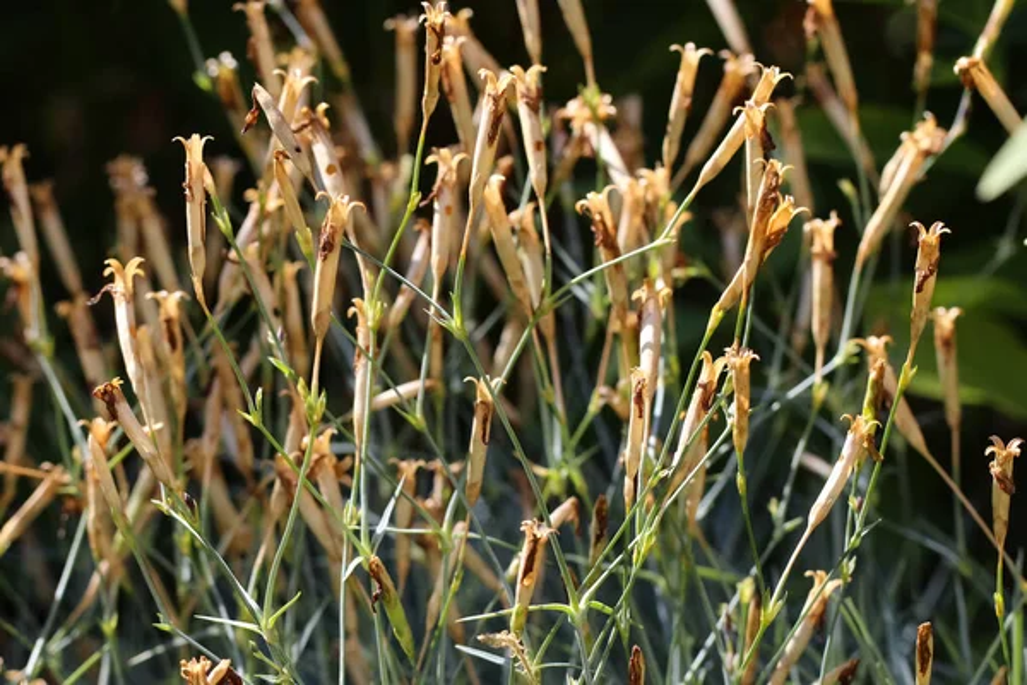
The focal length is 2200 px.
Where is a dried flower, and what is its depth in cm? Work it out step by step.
Position in the image: (822, 281)
Edges: (819, 379), (822, 220)
Apparent span = sqrt((822 - 819)**2 + (379 - 220)**2) = 159 px
True span ~ 2.8 cm
Distance from the camera = focal length * true span / apparent span = 2200 * 2.8 / 159 = 38.7 cm
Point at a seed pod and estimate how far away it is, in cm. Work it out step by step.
Position in the image: (486, 142)
Edges: (464, 254), (504, 72)
Apparent span = sqrt((504 - 464)**2 + (254 - 72)**2) = 186 px
True span ~ 2.9 cm
Distance from the camera = focal length * true span / apparent span = 2200 * 2.9 / 186 = 34.3 cm
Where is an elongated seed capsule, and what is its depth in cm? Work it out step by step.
Position in the image: (327, 271)
Edges: (312, 384), (339, 197)
Apparent span = sqrt((339 - 312)**2 + (384 - 197)**2) = 189 px
True span ~ 2.9 cm
Distance from the camera = focal length * true span / apparent span = 2200 * 2.9 / 189 = 33.8 cm
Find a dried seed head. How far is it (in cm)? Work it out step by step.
Position in the image: (925, 278)
Edges: (911, 362), (935, 221)
Apparent span = sqrt((935 - 911)**2 + (362 - 221)**2) = 143 px
True span ~ 2.1 cm
Distance from the camera = focal length * true span / apparent span = 2200 * 2.1 / 143 = 32.3 cm
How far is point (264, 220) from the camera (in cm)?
40.8
